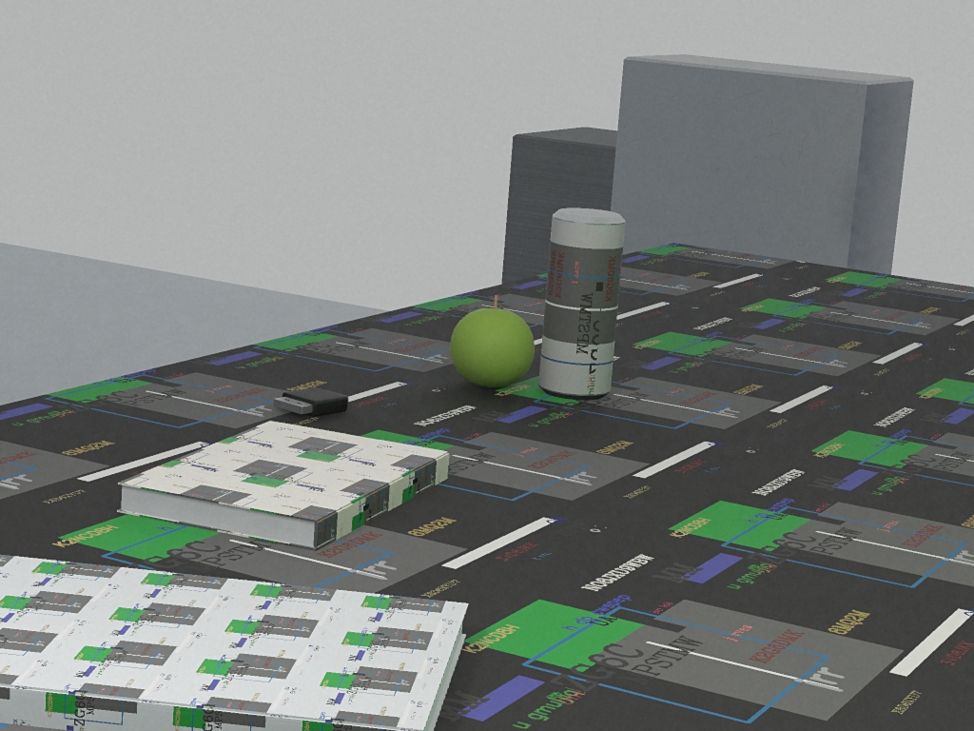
Looking through the camera, the plug at (312, 402) is about 1.4 meters away.
Looking through the camera, pixel (63, 602) is about 0.9 meters away.
Looking through the camera, the can at (581, 303) is about 1.5 meters away.
Looking through the camera, the book at (285, 484) is about 1.1 meters away.
